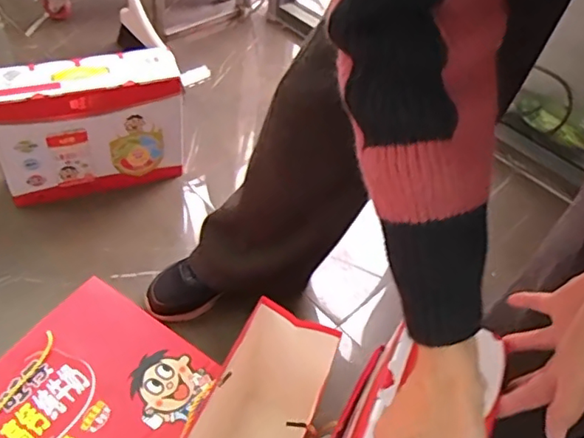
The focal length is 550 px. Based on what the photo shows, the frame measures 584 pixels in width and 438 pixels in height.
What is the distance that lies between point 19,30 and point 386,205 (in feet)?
4.411

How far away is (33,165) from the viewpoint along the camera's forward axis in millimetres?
925

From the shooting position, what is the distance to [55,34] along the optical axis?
1.360 metres

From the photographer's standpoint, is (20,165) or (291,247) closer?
(291,247)

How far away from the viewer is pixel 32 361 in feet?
2.301

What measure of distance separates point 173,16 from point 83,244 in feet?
2.747

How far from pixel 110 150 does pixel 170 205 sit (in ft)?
0.532

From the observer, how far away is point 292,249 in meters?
0.795

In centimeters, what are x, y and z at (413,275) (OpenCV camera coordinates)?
(20.1, 9.4, 93.1)

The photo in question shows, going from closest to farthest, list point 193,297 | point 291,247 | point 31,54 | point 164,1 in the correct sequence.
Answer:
point 291,247
point 193,297
point 31,54
point 164,1

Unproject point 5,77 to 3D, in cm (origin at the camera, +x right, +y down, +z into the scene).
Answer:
(-46.7, -23.1, 84.9)

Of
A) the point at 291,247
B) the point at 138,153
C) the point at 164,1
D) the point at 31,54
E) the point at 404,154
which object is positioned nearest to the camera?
the point at 404,154

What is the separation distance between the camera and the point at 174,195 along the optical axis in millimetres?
1071

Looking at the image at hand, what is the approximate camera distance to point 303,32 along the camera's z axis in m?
1.525

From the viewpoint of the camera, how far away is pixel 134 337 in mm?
752

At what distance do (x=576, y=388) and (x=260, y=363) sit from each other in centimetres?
47.4

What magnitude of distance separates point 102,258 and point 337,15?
29.67 inches

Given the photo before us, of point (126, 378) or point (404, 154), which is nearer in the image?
point (404, 154)

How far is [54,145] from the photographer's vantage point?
0.913m

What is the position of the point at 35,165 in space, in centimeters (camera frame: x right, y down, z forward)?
(-45.3, -9.4, 92.7)

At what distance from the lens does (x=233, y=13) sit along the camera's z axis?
1.515m

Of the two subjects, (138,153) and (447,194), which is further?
(138,153)

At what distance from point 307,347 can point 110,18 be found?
108.1cm
